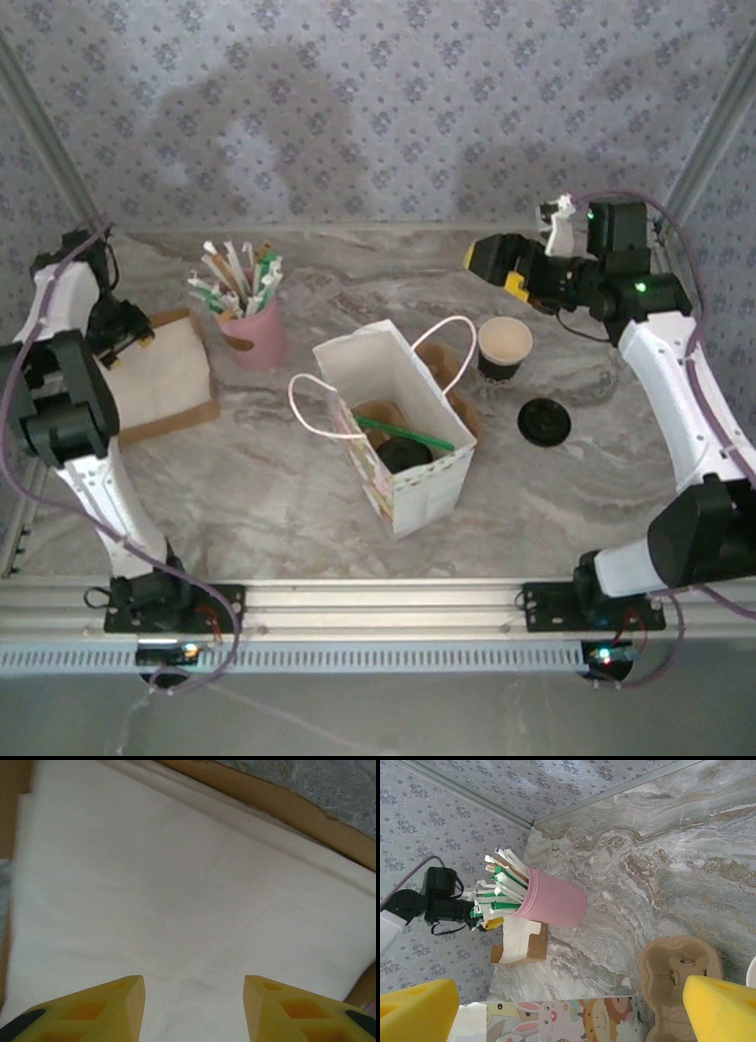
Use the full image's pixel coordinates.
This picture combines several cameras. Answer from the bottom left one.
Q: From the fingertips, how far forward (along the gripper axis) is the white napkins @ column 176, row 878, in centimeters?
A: 4.1 cm
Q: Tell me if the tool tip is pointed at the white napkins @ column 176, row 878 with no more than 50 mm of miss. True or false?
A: true
